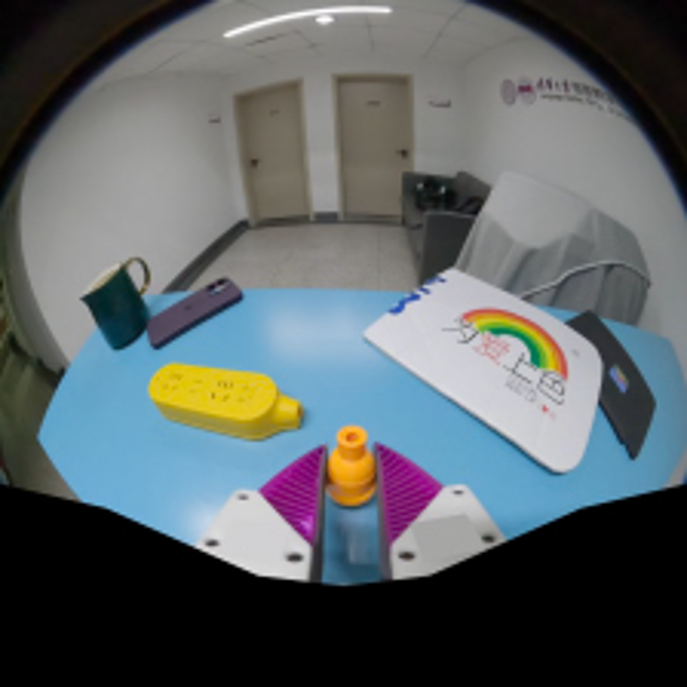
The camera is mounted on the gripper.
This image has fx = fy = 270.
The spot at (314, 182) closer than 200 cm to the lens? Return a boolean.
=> False
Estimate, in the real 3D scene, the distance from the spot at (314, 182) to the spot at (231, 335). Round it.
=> 3.34 m.
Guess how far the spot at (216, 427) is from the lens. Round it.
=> 0.22 m.
